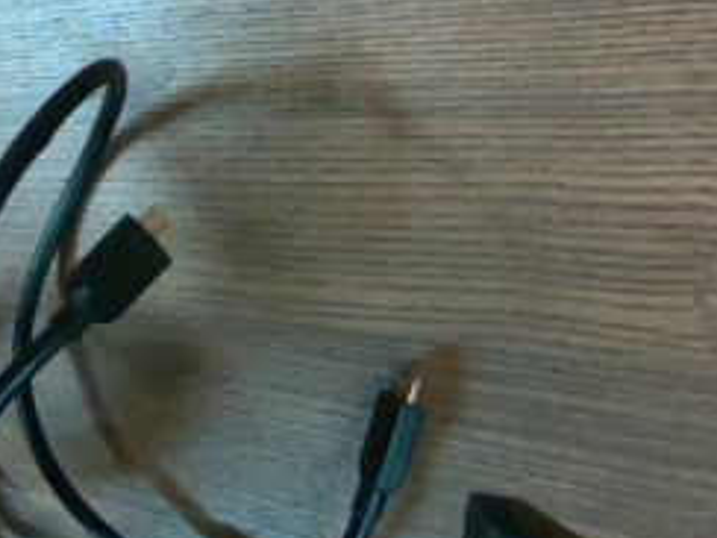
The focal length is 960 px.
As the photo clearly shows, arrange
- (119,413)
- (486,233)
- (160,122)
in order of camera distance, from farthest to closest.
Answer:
(119,413) > (160,122) > (486,233)

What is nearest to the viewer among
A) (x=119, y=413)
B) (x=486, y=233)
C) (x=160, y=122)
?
(x=486, y=233)

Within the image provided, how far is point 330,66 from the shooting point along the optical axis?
23.3cm

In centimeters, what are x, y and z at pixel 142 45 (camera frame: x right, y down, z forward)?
(-5.8, -6.0, 25.1)

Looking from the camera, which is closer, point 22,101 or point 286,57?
point 286,57

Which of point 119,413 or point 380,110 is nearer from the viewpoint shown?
point 380,110

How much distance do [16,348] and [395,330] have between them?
11.8cm

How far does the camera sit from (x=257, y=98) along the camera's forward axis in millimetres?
241

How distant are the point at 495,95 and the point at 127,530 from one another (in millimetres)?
163

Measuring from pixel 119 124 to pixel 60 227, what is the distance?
1.42 inches

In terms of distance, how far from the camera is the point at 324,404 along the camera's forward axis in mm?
251

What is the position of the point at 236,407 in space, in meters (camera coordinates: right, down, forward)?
(-0.033, 0.037, 0.260)

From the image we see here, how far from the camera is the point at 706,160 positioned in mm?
210

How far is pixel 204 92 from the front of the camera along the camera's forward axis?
24.7 centimetres

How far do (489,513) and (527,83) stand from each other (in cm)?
13.8

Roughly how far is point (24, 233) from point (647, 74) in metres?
0.17

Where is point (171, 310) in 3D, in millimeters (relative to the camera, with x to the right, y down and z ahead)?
(-51, 12, 262)

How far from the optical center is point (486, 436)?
0.24 m

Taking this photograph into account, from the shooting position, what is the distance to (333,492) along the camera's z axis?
255 mm

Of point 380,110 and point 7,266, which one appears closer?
point 380,110

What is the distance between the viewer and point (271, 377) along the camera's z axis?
255mm

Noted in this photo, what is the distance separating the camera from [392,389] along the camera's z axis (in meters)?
0.24

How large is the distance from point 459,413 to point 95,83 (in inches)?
4.97
